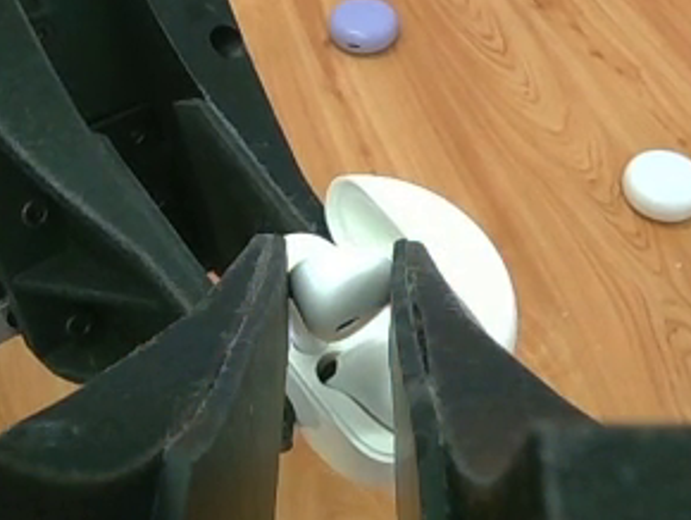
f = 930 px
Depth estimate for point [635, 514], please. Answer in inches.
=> 1.3
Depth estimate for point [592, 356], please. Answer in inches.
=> 19.2
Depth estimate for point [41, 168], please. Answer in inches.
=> 7.3
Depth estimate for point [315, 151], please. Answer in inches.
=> 22.8
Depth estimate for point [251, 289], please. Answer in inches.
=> 4.7
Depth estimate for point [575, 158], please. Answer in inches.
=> 22.7
